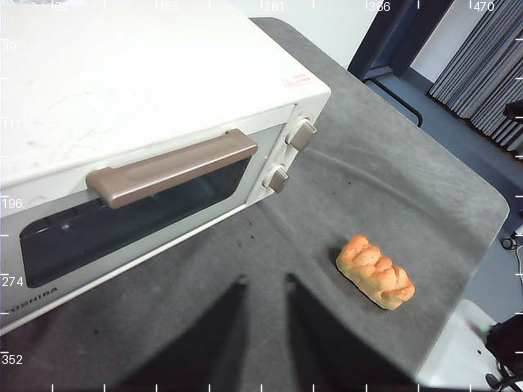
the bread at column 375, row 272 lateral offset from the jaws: Right 13.8 centimeters.
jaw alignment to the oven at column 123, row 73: Left 11.4 centimeters; up 5.9 centimeters.
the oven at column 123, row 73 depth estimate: 29.2 centimeters.
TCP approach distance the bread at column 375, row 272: 31.2 centimeters.
